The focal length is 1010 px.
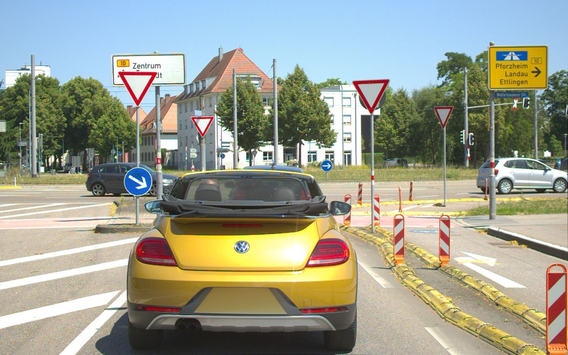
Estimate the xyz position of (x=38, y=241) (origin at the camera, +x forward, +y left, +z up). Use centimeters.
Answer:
(1958, 471, -130)

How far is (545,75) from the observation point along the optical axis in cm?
2557

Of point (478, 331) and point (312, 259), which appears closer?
point (312, 259)

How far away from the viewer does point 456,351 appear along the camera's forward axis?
8194 millimetres

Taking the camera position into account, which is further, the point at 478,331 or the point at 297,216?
the point at 478,331

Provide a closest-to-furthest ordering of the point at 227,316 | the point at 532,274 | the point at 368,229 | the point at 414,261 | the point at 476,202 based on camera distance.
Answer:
the point at 227,316 → the point at 532,274 → the point at 414,261 → the point at 368,229 → the point at 476,202

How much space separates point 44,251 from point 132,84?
4712 millimetres

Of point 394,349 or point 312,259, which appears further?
point 394,349

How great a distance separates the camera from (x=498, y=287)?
11.8 m

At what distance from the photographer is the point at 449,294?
11.8m

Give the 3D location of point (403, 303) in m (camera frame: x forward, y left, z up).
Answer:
(11.03, -1.32, -1.40)

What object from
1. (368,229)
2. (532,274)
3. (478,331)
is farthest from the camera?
(368,229)

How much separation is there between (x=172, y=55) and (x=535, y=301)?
15847mm

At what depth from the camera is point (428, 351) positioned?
26.7 ft

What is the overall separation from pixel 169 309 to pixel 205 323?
29cm

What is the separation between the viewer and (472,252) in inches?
682

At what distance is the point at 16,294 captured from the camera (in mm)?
11635

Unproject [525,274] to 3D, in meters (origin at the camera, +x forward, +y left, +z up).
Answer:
(14.08, -3.39, -1.38)

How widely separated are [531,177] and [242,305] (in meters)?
34.6

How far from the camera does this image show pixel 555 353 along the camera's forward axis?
803cm

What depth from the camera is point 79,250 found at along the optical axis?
1736 centimetres

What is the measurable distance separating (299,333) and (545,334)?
284 cm

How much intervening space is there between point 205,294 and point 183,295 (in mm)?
157
